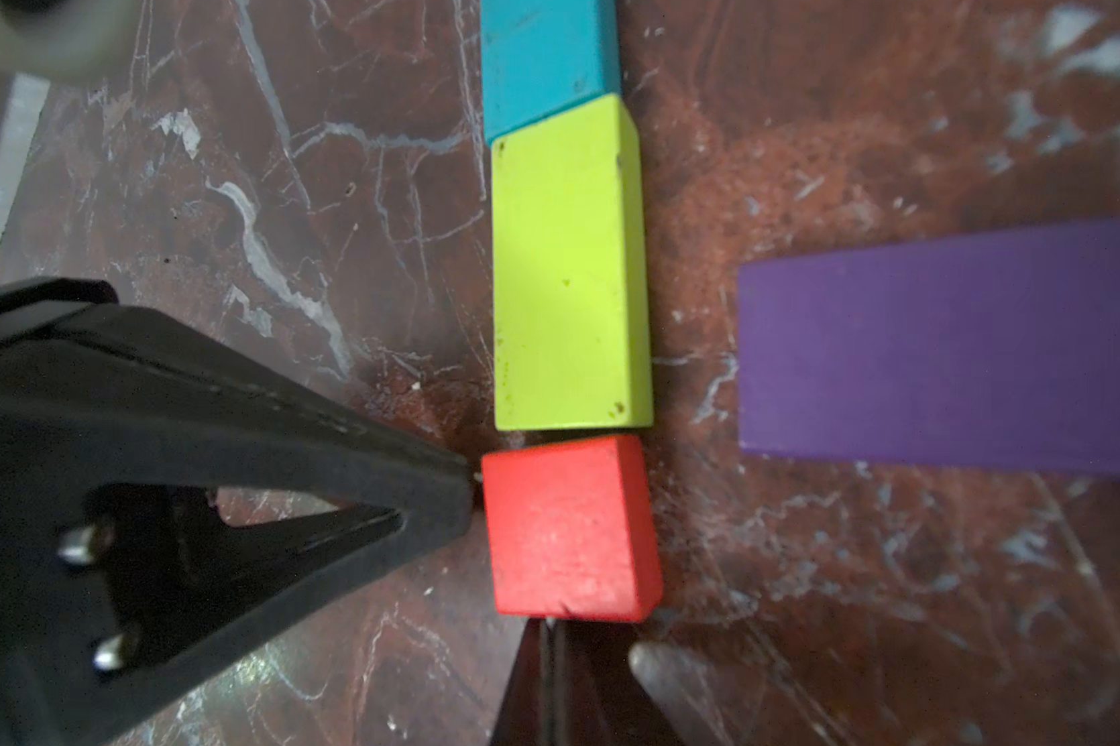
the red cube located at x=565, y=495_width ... 3.2 cm
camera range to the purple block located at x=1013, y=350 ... 5.7 cm
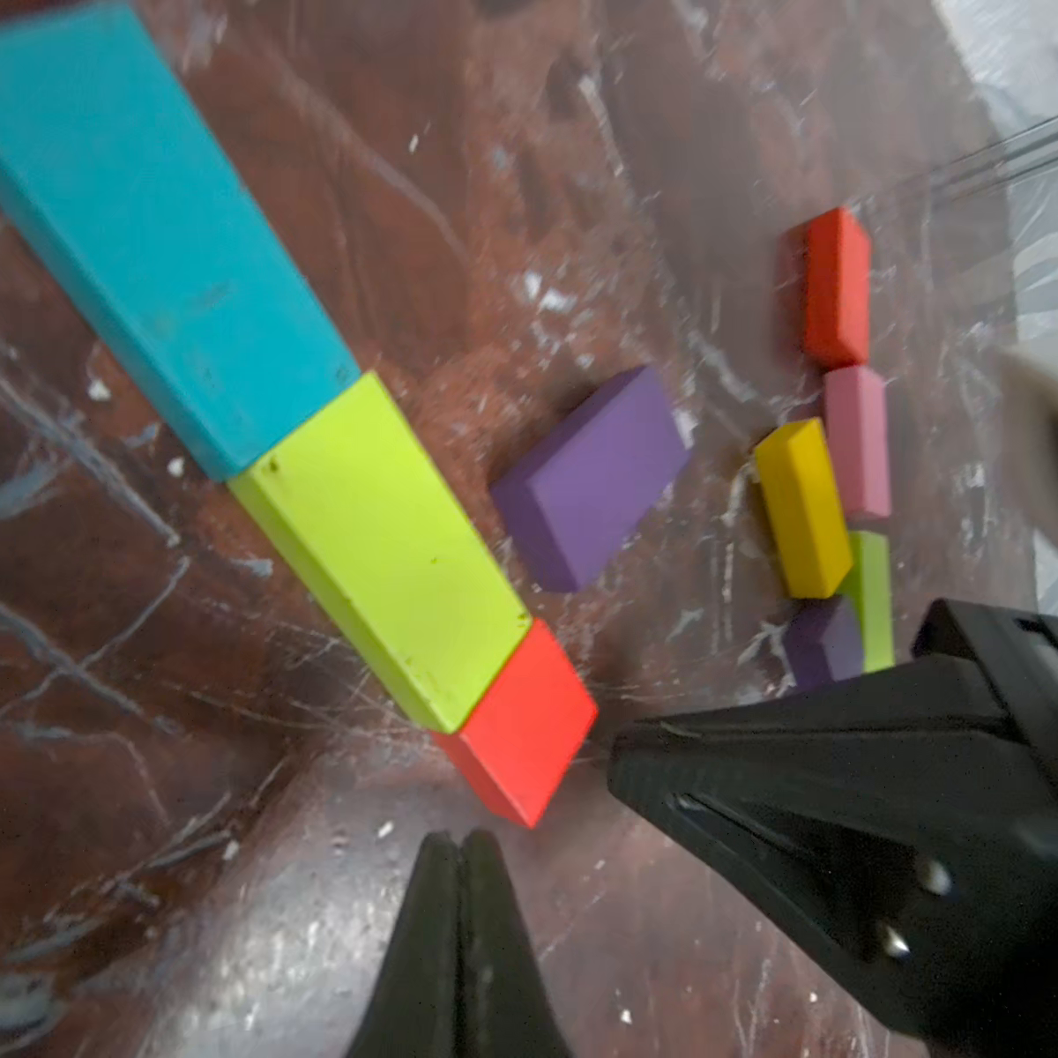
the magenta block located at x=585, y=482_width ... 3.1 cm
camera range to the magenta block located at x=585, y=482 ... 14.2 cm
